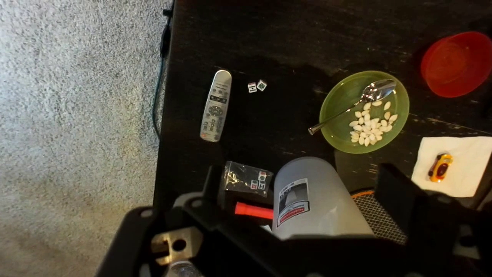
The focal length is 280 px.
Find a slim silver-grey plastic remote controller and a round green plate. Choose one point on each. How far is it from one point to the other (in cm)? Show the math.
Slim silver-grey plastic remote controller: pixel (216, 106), depth ≈ 59.4 cm
Round green plate: pixel (342, 96), depth ≈ 60.0 cm
Offset in the image plane ≈ 26.8 cm
Depth offset = 60.0 - 59.4 = 0.6 cm
Straight-line distance = √(offset in the image plane² + depth offset²) = √(26.8² + 0.6²) = 26.8 cm
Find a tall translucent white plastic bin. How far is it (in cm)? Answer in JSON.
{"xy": [319, 196], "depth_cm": 48.6}
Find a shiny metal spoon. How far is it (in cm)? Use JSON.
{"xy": [374, 92], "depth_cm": 58.0}
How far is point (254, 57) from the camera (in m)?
0.569
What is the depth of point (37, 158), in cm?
116.0
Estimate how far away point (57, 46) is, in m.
0.964
